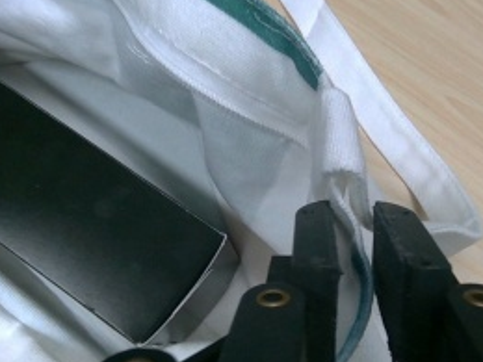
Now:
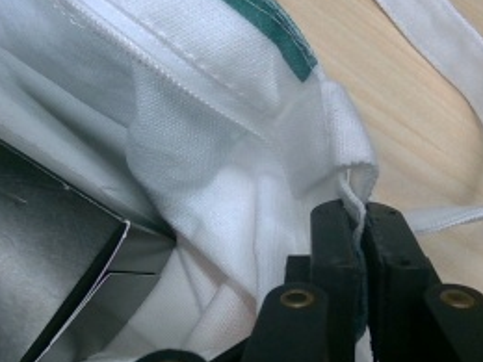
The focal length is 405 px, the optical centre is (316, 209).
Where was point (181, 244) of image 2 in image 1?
[242, 259]
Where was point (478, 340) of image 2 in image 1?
on the gripper
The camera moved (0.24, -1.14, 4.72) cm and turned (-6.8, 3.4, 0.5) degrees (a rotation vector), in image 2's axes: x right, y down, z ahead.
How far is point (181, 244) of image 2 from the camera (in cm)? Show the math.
In image 1: (242, 259)
Lens distortion: small
Corrected for the turn = (242, 259) rotated by (6.8, -3.4, -0.5) degrees = (218, 212)
Shift in x = 218 - 181 = 37 px
Pixels from centre = 218 - 316 = -98 px
Depth = (focal length × move right - pixels from centre × move ahead) / shift = (405 × 0.24 - (-98) × 4.72) / 37 = (97.2 - (-462.56)) / 37 = 559.76 / 37 = 15.1 cm
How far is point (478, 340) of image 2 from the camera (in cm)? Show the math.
In image 1: it moves with the camera, so can't triangulate
Depth ≈ 6.0 cm
